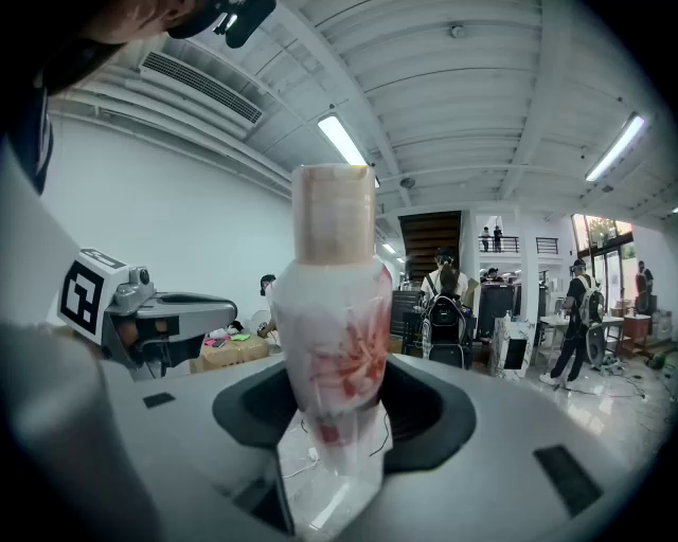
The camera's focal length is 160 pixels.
Is the gap between the camera and the spot at (x=442, y=232) smaller than 25 ft?
Yes.
So how far away from us is the spot at (x=441, y=168) in this picture? I need it in feet.
5.5
Which lies at the greater depth: the spot at (x=247, y=232) or the spot at (x=430, y=260)?
spot at (x=430, y=260)
Camera distance of the spot at (x=413, y=217)? I need it in feet.
11.0
Not the pixel distance, the real one: how far is the spot at (x=247, y=232) from the spot at (x=478, y=202)? I need it in feet.
12.3
